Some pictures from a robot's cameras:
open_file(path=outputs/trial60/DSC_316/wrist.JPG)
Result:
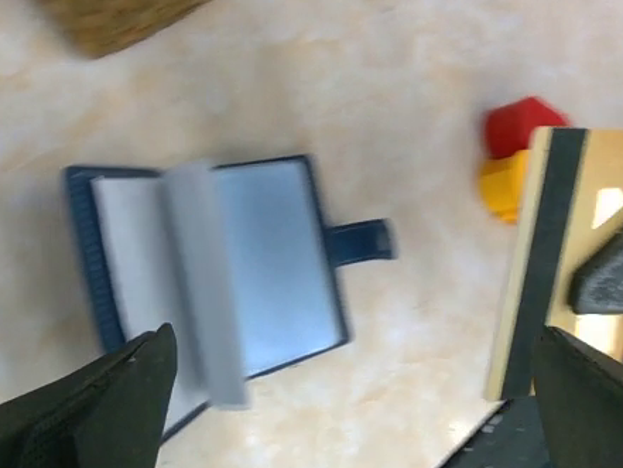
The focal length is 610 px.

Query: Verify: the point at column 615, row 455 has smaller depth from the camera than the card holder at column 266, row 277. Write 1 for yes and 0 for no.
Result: 1
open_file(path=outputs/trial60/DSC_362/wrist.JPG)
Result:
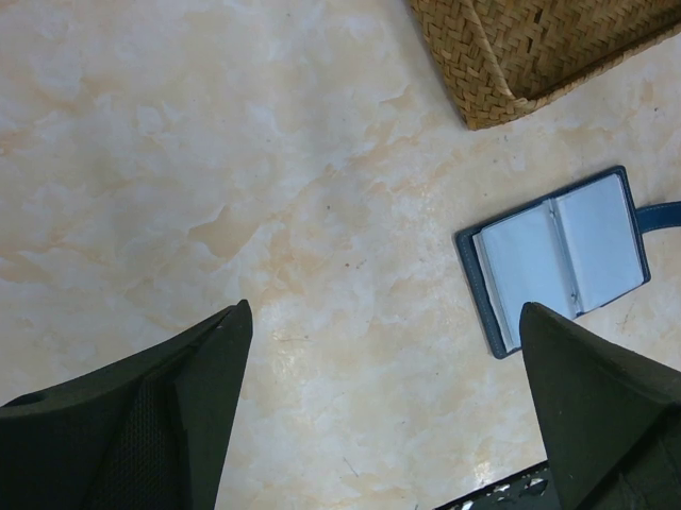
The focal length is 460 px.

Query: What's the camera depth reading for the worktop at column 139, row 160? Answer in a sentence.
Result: In this image, the depth of the worktop at column 139, row 160 is roughly 11.3 inches.
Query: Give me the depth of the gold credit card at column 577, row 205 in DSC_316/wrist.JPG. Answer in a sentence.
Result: The range from the camera to the gold credit card at column 577, row 205 in DSC_316/wrist.JPG is 6.6 inches.
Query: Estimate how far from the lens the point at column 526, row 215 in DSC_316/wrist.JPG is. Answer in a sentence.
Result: The distance from the camera to the point at column 526, row 215 in DSC_316/wrist.JPG is 6.5 inches.
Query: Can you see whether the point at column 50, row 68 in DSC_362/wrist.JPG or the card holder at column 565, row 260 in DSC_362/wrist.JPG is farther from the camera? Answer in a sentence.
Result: Ranking the point at column 50, row 68 in DSC_362/wrist.JPG and the card holder at column 565, row 260 in DSC_362/wrist.JPG by depth, the farther comes out as the card holder at column 565, row 260 in DSC_362/wrist.JPG.
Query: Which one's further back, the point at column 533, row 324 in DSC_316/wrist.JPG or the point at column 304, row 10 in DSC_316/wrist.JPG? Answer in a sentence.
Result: Measured from the camera, the farther of the point at column 533, row 324 in DSC_316/wrist.JPG and the point at column 304, row 10 in DSC_316/wrist.JPG is the point at column 304, row 10 in DSC_316/wrist.JPG.
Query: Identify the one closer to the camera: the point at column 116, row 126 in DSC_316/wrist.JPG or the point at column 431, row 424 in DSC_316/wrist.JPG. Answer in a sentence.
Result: The nearer to the camera, of the point at column 116, row 126 in DSC_316/wrist.JPG and the point at column 431, row 424 in DSC_316/wrist.JPG, is the point at column 116, row 126 in DSC_316/wrist.JPG.
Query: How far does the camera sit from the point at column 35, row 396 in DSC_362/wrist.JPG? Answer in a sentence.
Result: The distance from the camera to the point at column 35, row 396 in DSC_362/wrist.JPG comes out to 3.3 inches.
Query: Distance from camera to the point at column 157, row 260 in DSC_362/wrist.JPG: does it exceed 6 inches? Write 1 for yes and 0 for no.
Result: 1
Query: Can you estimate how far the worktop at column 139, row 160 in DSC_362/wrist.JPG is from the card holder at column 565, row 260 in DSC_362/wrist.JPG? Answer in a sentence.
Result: The real-world distance between the card holder at column 565, row 260 in DSC_362/wrist.JPG and the worktop at column 139, row 160 in DSC_362/wrist.JPG is approximately 12.0 inches.
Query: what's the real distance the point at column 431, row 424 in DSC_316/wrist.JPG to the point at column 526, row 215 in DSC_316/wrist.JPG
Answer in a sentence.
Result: A string stretched from the point at column 431, row 424 in DSC_316/wrist.JPG to the point at column 526, row 215 in DSC_316/wrist.JPG would measure 9.1 inches.
